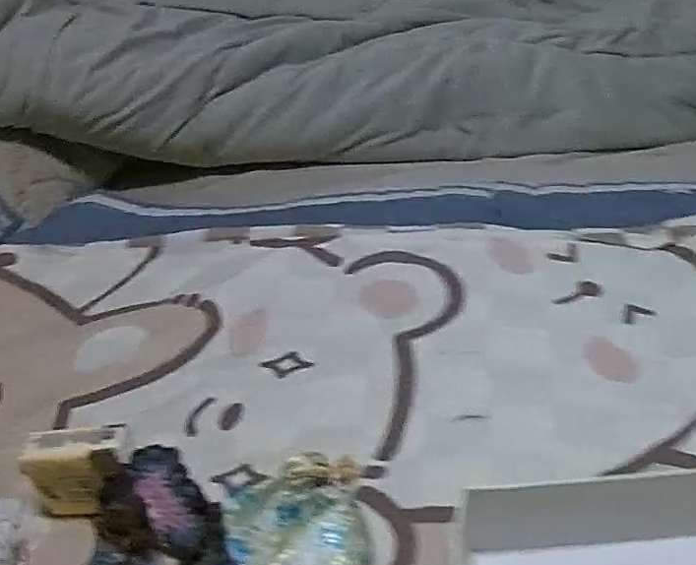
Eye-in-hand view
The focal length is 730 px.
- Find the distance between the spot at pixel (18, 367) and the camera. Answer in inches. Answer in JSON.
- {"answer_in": 22.0}
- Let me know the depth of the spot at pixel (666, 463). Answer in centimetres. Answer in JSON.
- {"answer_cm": 38.6}
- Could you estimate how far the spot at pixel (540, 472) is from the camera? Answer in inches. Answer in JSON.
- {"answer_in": 15.7}
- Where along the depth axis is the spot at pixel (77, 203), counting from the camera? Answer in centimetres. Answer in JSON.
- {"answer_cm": 69.9}
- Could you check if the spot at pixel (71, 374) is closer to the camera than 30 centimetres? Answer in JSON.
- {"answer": false}
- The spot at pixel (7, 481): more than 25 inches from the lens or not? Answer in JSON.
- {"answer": false}
